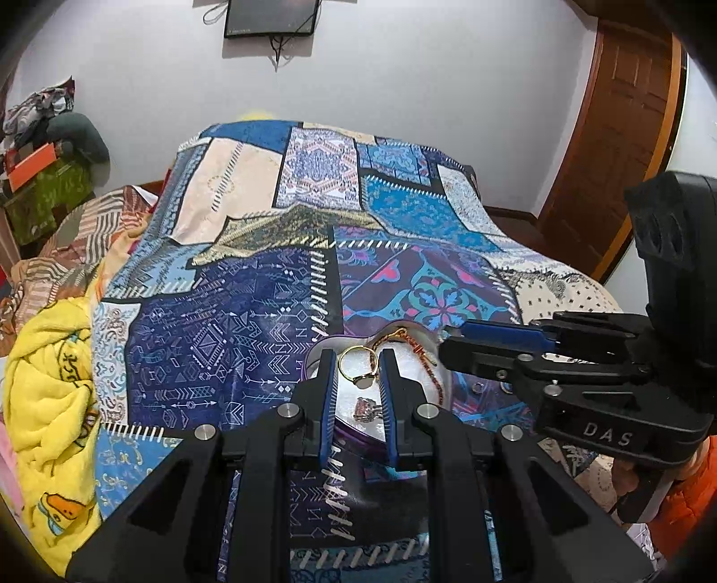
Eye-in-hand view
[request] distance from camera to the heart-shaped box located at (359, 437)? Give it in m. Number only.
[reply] 0.136
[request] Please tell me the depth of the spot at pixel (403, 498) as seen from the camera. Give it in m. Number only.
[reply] 0.130
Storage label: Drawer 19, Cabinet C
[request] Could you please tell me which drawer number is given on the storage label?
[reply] Drawer 19
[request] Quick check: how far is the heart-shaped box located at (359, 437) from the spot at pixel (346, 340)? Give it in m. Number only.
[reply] 0.069
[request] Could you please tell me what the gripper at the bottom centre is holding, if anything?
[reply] It doesn't appear to be holding anything, as there is a gap between its two jaws.
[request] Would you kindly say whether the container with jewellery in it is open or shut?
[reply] It is open.
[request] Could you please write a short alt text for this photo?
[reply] A bed with a blue patchwork-style cover in a white-walled room, seen from behind a black gripper.
